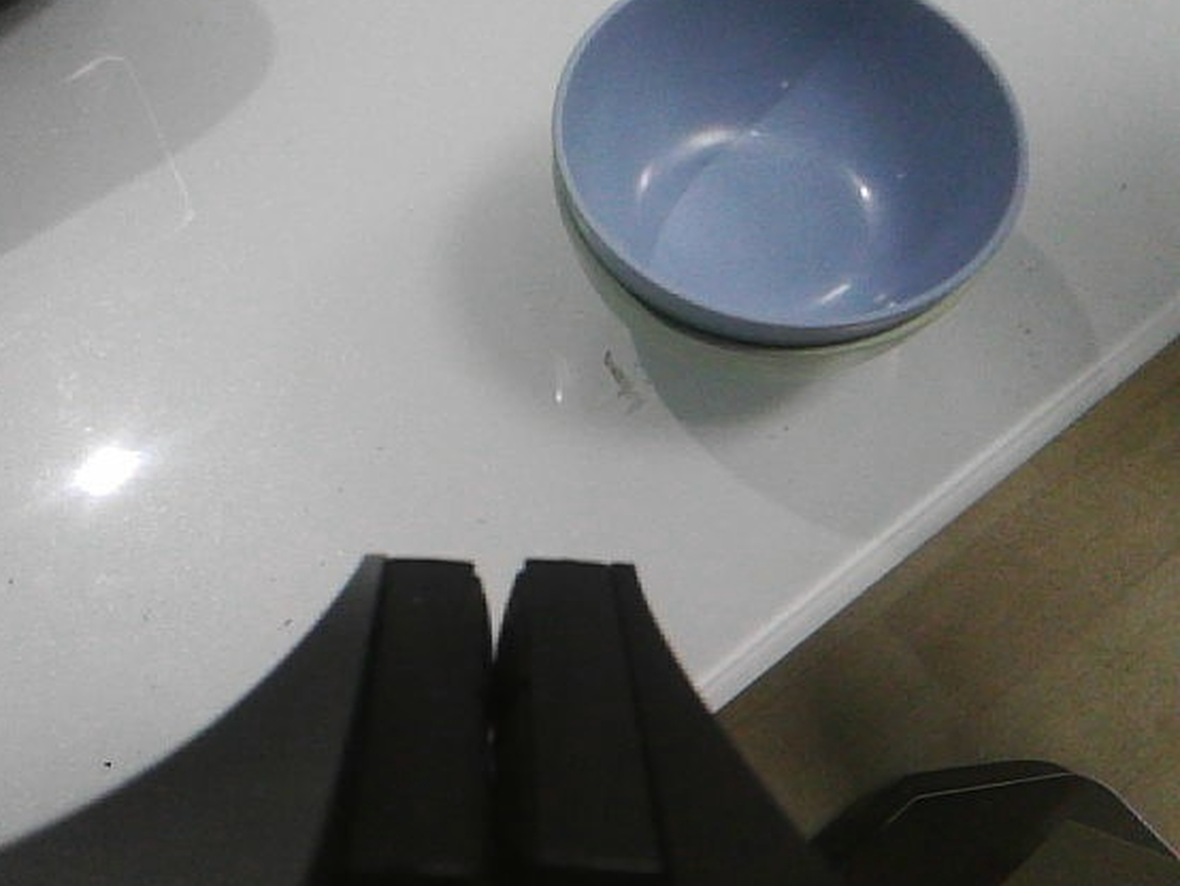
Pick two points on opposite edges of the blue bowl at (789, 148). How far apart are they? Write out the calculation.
Physical size ~ 13.2 cm
Edges: (556, 152), (1023, 152)
Size in pixels = 1023 - 556 = 467 px
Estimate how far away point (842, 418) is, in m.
0.338
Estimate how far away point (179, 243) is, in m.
0.384
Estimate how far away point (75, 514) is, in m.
0.338
